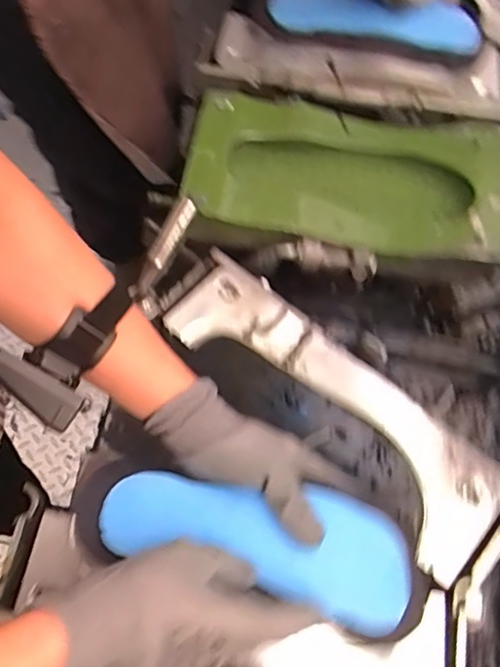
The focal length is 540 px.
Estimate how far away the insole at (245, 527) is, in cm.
42.1
